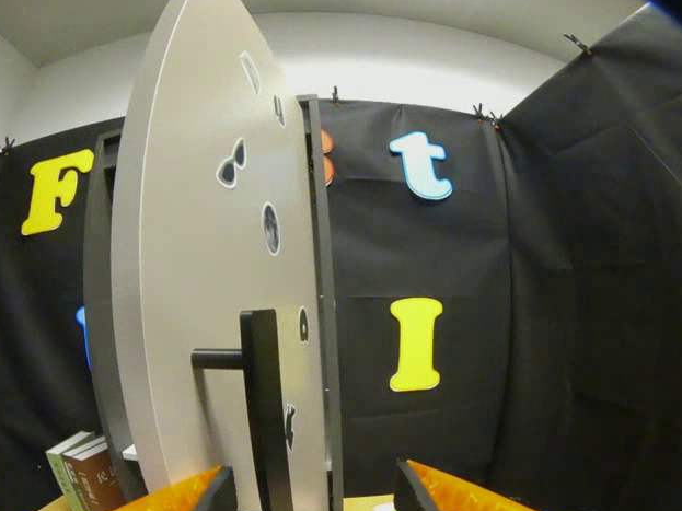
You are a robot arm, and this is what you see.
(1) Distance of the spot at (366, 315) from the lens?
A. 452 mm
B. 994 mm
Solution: B.
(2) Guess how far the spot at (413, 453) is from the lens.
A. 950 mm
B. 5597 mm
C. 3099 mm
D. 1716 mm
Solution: A.
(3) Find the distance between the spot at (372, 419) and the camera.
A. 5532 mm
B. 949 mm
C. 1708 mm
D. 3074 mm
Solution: B.
